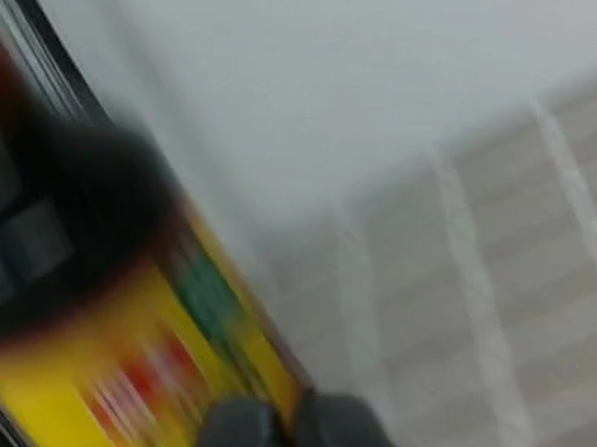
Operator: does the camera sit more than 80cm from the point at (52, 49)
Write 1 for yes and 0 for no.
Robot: 0
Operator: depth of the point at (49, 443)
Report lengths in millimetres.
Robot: About 308mm.
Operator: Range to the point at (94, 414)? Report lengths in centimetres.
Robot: About 29.8cm.
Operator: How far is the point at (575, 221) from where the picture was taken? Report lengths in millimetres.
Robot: About 487mm.
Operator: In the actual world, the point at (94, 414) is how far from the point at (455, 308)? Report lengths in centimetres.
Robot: About 20.6cm.
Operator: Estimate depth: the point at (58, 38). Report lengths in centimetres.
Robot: About 57.3cm.
